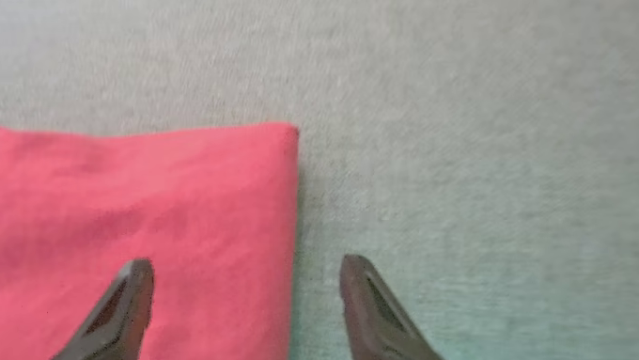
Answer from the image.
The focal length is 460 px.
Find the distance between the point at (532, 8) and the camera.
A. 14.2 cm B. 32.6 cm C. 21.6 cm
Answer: C
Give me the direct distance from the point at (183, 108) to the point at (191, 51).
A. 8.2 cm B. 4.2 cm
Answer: B
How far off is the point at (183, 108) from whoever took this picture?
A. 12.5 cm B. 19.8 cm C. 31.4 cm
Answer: B
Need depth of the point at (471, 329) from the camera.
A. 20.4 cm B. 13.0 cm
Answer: B
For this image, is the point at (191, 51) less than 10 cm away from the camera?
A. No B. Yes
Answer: A
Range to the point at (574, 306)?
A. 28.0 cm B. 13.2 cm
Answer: B
